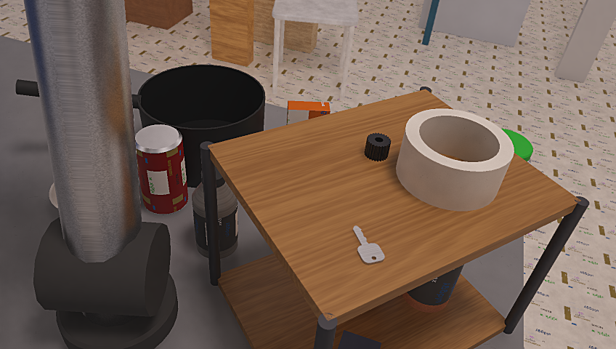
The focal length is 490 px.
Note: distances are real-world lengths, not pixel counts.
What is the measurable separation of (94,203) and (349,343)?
0.323 meters

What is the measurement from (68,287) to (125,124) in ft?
0.582

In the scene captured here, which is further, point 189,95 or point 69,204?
point 189,95

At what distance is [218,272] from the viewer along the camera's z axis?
0.629 metres

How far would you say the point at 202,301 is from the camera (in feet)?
2.046

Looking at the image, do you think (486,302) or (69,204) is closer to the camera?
(69,204)

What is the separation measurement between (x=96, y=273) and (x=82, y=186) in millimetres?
95

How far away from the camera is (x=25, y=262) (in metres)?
0.649

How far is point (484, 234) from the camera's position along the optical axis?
1.442ft

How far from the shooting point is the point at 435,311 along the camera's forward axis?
2.042 feet

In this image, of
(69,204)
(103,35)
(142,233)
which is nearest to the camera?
(103,35)

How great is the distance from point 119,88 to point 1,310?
13.74 inches

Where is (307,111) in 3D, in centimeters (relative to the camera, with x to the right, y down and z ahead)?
(-0.1, -10.5, 82.8)

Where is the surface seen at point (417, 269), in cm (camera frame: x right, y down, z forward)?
(8.9, 7.7, 40.2)

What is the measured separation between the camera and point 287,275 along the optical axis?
2.131ft

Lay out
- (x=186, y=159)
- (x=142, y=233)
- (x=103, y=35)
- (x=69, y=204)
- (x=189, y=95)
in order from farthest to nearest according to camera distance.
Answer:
1. (x=189, y=95)
2. (x=186, y=159)
3. (x=142, y=233)
4. (x=69, y=204)
5. (x=103, y=35)

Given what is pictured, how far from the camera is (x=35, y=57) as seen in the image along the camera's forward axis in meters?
0.413

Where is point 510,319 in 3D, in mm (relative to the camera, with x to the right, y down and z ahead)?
(249, 178, 607)

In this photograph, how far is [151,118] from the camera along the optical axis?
725 millimetres

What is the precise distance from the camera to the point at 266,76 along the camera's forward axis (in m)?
2.905

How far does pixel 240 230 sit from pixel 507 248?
399 millimetres

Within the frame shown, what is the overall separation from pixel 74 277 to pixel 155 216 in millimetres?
244

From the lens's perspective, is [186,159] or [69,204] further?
[186,159]
